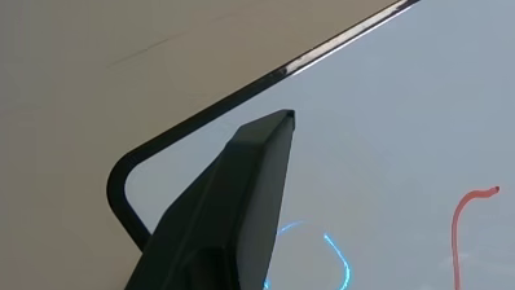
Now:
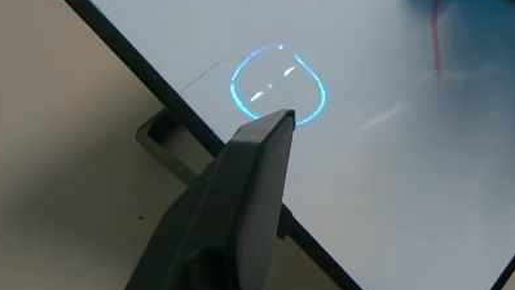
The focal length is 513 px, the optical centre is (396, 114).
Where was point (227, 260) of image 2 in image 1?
on the gripper
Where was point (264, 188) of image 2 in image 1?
on the gripper
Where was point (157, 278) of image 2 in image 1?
on the gripper
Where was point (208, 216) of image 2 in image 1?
on the gripper
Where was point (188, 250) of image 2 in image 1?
on the gripper
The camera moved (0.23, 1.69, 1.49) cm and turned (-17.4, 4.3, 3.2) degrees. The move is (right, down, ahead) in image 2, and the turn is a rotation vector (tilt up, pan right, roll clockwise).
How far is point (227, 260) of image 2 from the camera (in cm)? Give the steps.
Match in image 1: it moves with the camera, so can't triangulate
Depth by eye ≈ 7.7 cm
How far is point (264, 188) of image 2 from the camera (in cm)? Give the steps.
Match in image 1: it moves with the camera, so can't triangulate
Depth by eye ≈ 9.7 cm
